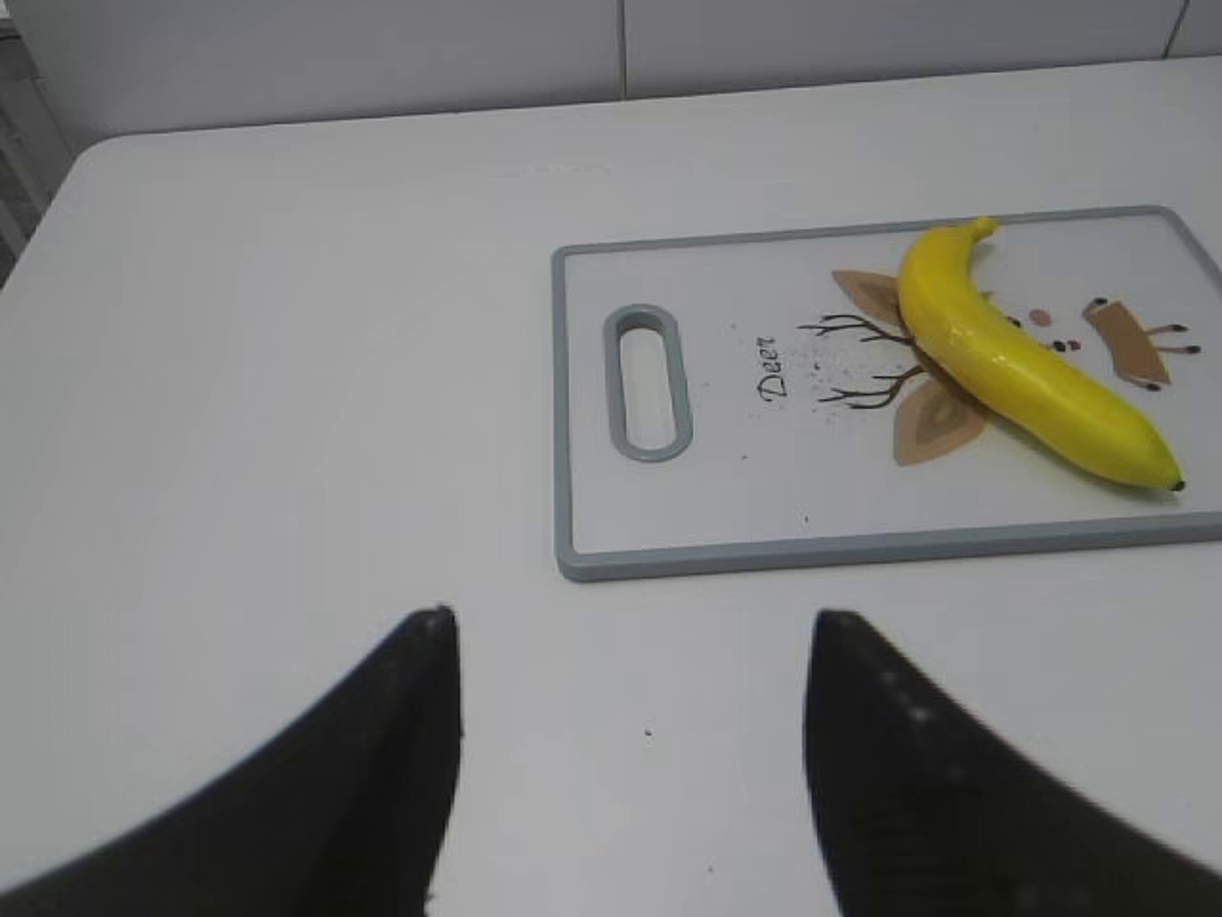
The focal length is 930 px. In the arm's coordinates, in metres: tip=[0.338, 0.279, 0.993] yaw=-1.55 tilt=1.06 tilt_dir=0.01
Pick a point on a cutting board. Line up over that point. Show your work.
Cutting board: at (592, 556)
Spot straight below the gripper: below the picture
Gap right in the picture ≈ -0.011 m
Gap up in the picture ≈ 0.170 m
Picture right, in the arm's axes = (cos(yaw), sin(yaw)) = (cos(-1.55), sin(-1.55)) = (0.021, -1.000)
Picture up, in the arm's axes = (-sin(yaw), cos(yaw)) = (1.000, 0.021)
Move = gap right × picture right + gap up × picture up = -0.011 × (0.021, -1.000) + 0.170 × (1.000, 0.021) = (0.170, 0.015) m
New position = tip + move = (0.338, 0.279) + (0.170, 0.015) = (0.508, 0.294) m
Distance to move = √(0.170² + 0.015²) = 0.171 m
Already lined up (within 0.02 m)? 0.171 ≥ 0.02, so no
